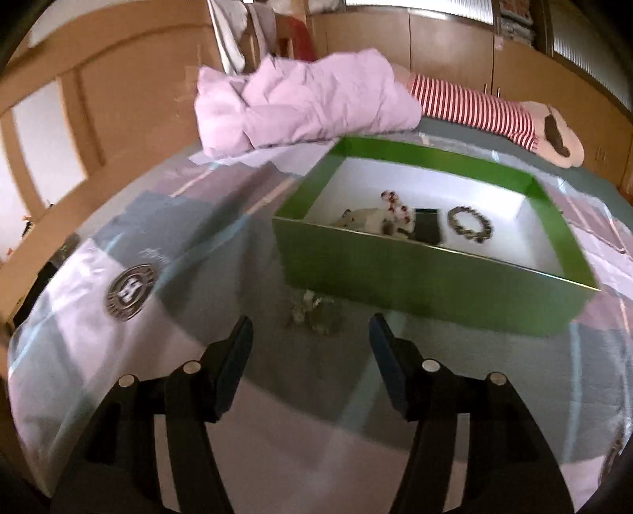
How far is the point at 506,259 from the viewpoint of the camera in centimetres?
20.6

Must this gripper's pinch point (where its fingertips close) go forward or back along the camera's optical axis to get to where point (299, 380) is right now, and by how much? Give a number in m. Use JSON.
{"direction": "forward", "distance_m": 0.021}

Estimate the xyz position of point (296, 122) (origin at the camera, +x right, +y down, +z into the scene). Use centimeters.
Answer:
(-3.4, -27.3, 43.8)

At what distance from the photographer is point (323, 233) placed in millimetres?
154

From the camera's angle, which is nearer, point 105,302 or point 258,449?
point 258,449

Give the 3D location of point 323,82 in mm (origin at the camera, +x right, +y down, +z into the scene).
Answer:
(25, -397, 449)

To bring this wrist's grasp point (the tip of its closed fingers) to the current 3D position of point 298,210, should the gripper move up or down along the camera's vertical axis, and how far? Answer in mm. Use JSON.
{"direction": "up", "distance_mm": 79}

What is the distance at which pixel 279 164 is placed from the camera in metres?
0.402

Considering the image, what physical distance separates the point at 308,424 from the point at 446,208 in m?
0.283

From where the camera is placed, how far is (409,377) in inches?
2.68

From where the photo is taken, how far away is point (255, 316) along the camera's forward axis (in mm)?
189

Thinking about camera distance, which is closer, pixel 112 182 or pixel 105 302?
pixel 105 302

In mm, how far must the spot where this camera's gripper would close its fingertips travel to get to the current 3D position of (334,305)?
66

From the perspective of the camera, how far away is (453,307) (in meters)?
0.154

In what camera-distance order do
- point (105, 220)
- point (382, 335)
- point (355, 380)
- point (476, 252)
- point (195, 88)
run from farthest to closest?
point (195, 88) → point (105, 220) → point (476, 252) → point (355, 380) → point (382, 335)

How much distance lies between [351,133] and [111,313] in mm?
535

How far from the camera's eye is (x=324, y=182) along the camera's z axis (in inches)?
10.50

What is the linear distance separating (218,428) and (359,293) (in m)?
0.145

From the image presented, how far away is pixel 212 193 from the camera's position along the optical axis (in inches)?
13.72

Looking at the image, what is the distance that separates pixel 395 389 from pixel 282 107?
0.515 m

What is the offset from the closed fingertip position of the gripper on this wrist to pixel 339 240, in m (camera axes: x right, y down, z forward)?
(0.016, -0.048, 0.025)

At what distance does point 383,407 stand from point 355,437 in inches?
1.07

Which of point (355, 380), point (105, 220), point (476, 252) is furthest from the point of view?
point (105, 220)

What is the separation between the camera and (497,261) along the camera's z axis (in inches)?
4.49

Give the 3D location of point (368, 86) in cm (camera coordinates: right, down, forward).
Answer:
(12.9, -40.1, 45.7)

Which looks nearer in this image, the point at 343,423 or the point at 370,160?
the point at 343,423

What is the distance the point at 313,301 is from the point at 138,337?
0.531 feet
